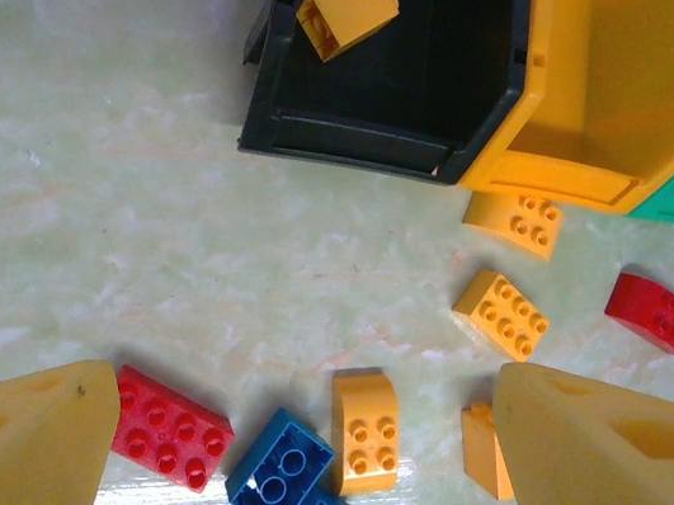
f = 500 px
Given that the yellow lego at (348, 6) won't move, must the yellow brick at (493, 305) go left or right to reach it?
A: left
B: right
Answer: A
Moving the yellow lego at (348, 6) toward the red lego at (177, 438): up or down, as seen in the picture?
A: up
B: down
Answer: B
in the frame, does the red lego at (177, 438) sit left or right of the yellow lego at (348, 6)?
A: left
B: right
Answer: A
Is the yellow brick at (493, 305) too wide to grasp if the fingers open to 0.07 meters?
A: No
B: Yes
Answer: A
